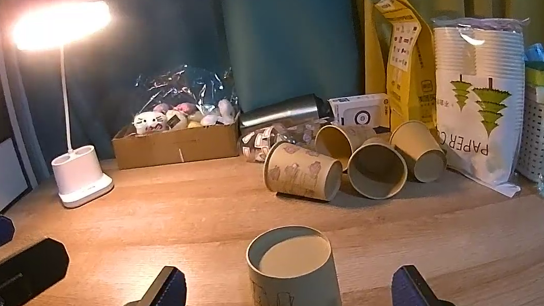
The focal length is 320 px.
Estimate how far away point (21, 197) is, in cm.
51.9
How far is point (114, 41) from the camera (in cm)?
55.0
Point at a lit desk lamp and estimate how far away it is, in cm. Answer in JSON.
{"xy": [82, 181], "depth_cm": 48.7}
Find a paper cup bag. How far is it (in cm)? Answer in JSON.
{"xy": [480, 103], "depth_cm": 35.5}
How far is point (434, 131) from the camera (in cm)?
45.4
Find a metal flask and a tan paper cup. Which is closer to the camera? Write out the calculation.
Metal flask: at (283, 108), depth: about 59.7 cm
Tan paper cup: at (296, 302), depth: about 17.9 cm
Comparison: 17.9 < 59.7
Answer: tan paper cup
